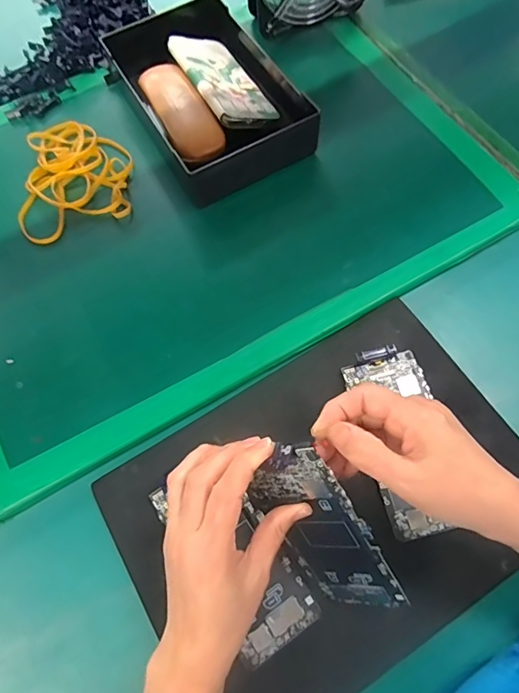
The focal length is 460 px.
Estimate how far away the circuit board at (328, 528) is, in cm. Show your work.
Edges: (276, 443), (399, 607)
Actual span: about 14.5 cm
Span in pixels = sqrt((399 - 276)^2 + (607 - 443)^2) = 205 px
Distance = focal length * actual span / span in pixels = 460 * 14.5 / 205 = 32.5 cm
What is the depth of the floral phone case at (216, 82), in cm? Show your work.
Edges: (184, 36), (258, 128)
Actual span: about 14.2 cm
Span in pixels = sqrt((258 - 184)^2 + (128 - 36)^2) = 118 px
Distance = focal length * actual span / span in pixels = 460 * 14.2 / 118 = 55.4 cm
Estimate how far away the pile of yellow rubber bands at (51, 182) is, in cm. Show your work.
Edges: (57, 124), (57, 241)
Actual span: about 13.9 cm
Span in pixels = 241 - 124 = 117 px
Distance = focal length * actual span / span in pixels = 460 * 13.9 / 117 = 54.6 cm
